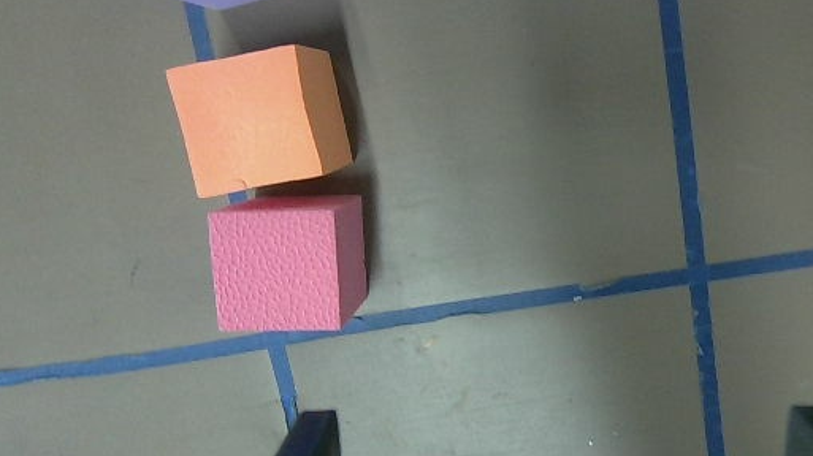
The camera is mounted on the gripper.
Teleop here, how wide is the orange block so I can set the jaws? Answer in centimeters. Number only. 7.8
